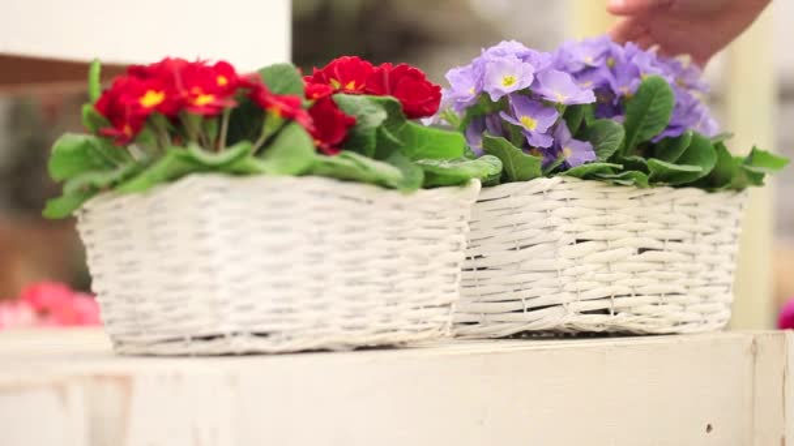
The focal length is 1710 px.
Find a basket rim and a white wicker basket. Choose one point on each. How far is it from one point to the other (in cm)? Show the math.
Basket rim: at (291, 180), depth ≈ 100.2 cm
White wicker basket: at (274, 265), depth ≈ 100.8 cm
Gap across the image ≈ 5.1 cm
Depth gap = 100.8 − 100.2 = 0.6 cm
Straight-line distance = √(gap across the image² + depth gap²) = √(5.1² + 0.6²) = 5.1 cm
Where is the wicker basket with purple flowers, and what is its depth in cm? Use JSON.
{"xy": [598, 192], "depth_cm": 123.6}
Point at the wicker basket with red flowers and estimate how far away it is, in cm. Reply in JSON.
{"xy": [268, 206], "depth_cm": 100.1}
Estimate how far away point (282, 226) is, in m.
1.007
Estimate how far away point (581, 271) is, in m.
1.228
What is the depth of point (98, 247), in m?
1.044
